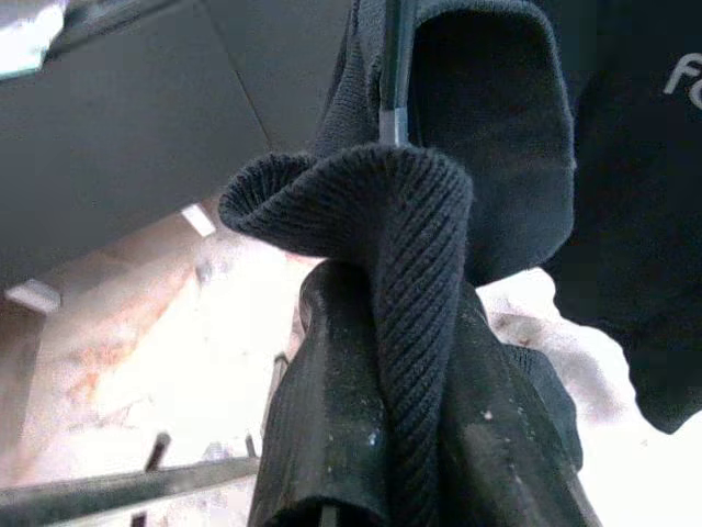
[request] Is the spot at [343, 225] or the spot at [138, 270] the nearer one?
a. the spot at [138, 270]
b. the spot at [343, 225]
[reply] b
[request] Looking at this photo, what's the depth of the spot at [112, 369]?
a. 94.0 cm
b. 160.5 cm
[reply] a
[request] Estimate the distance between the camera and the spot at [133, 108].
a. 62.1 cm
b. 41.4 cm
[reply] a
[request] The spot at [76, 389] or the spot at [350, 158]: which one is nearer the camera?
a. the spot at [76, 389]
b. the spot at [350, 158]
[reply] b
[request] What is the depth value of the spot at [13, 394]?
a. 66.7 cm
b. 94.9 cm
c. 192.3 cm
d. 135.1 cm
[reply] b
